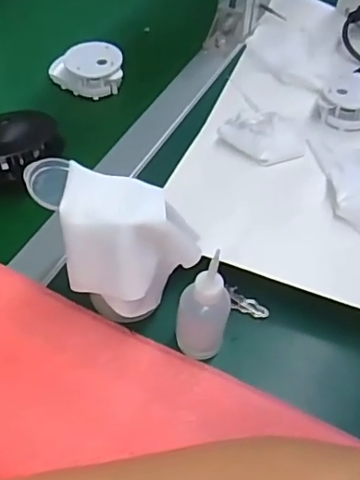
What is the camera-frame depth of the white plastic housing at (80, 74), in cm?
61.1
